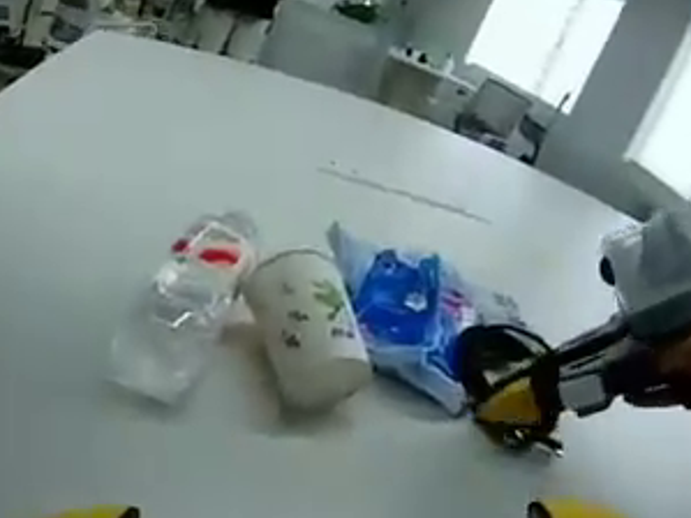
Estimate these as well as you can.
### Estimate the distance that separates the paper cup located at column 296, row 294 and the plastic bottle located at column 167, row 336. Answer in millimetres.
79 millimetres

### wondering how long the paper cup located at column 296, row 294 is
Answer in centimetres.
9.8 centimetres

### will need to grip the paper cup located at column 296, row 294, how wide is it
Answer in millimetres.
55 millimetres

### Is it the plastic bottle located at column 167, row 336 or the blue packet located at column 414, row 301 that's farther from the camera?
The blue packet

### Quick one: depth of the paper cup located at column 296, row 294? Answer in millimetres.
288 millimetres

